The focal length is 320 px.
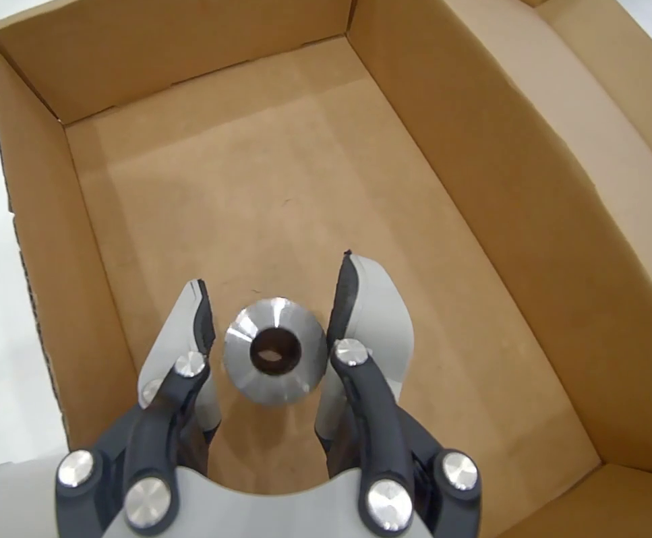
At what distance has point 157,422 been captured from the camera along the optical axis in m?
0.066

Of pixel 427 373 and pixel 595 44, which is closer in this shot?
pixel 427 373

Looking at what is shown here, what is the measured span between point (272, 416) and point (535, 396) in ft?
0.449

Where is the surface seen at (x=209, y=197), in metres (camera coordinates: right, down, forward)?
(-0.068, -0.041, 0.180)

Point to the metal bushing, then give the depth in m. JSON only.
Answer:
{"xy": [272, 360], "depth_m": 0.109}

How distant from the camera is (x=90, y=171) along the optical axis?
0.174 m

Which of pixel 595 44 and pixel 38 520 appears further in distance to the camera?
pixel 595 44

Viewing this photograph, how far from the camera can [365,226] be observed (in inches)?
7.42

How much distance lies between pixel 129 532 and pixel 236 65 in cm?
24.5

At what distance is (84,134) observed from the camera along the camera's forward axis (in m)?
0.180

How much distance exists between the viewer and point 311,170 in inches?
7.66

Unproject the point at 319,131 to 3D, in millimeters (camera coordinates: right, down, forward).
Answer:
(-6, -86, 204)

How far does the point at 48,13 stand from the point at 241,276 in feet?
0.508

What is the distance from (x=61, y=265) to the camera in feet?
0.386

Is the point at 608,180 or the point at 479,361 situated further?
the point at 479,361

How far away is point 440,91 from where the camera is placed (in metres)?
0.182

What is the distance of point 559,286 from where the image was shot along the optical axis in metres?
0.161

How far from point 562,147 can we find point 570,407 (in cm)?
13.0
